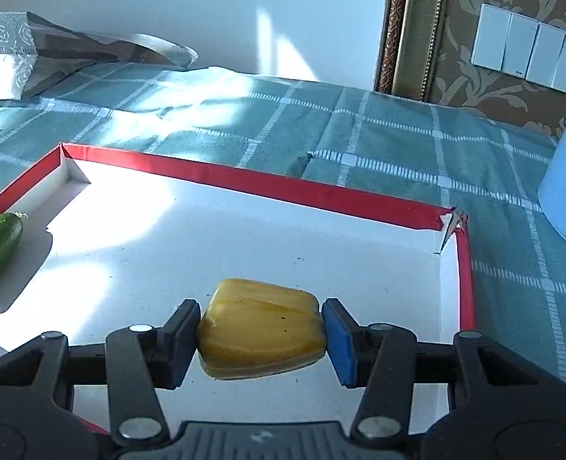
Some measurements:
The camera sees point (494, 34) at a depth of 17.9 inches.
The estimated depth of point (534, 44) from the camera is 17.5 inches.
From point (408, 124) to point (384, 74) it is 5.1 inches.
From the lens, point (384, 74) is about 20.8 inches away.
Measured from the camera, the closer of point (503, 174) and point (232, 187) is point (232, 187).
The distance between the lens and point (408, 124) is 17.3 inches.
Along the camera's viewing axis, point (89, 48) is 20.6 inches out.
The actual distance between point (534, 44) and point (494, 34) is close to 2.4 inches.
